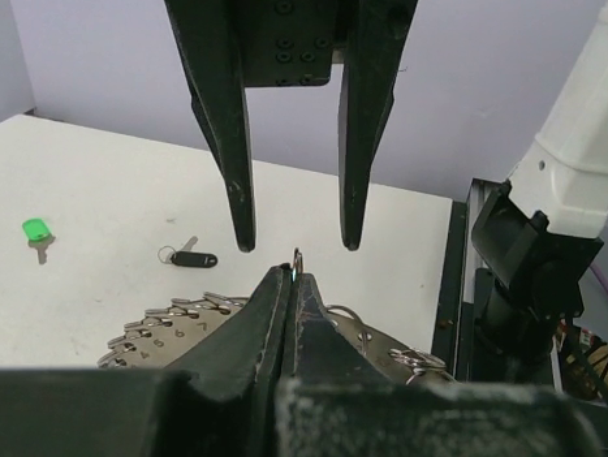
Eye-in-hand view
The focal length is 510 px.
I want to know how far the surface at (331, 215) is from the surface at (604, 376). Measure in cm. Number only.
Answer:
33.3
Checking: how far is the surface at (514, 373) from my camera right now, in cm? Number only.
Answer:
43.1
Camera-to-surface at (61, 129) range, in cm? Number only.
Answer:
79.0
